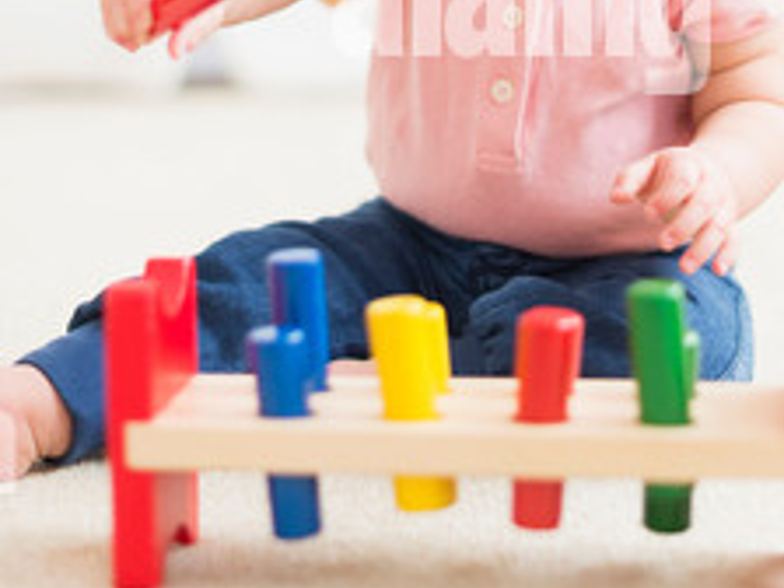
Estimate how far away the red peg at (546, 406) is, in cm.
73.5
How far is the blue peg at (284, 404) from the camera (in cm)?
74.1
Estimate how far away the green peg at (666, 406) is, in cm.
73.0
